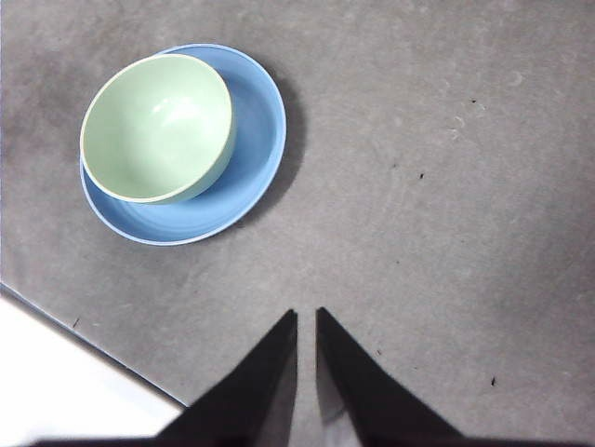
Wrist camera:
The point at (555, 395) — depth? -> 29.4 cm
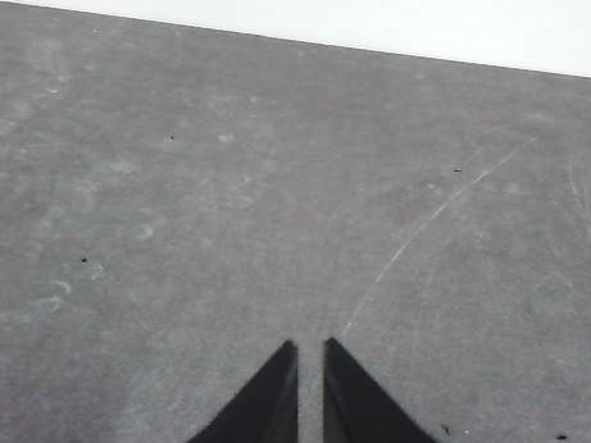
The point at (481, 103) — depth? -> 60.9 cm
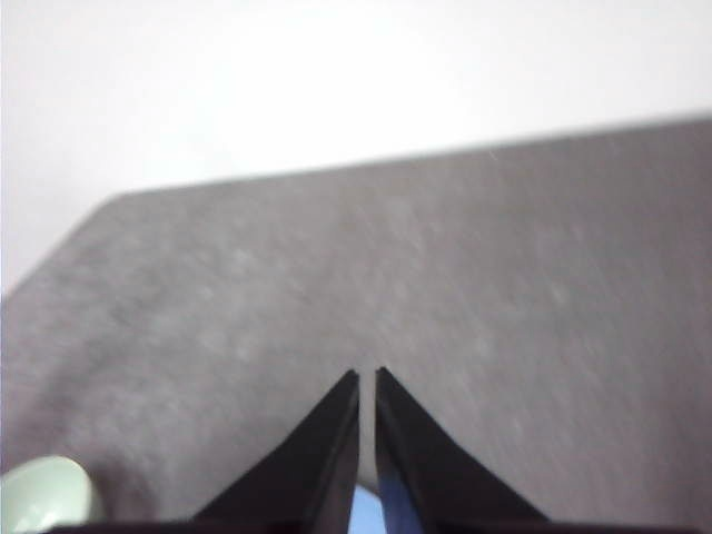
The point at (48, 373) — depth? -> 62.3 cm
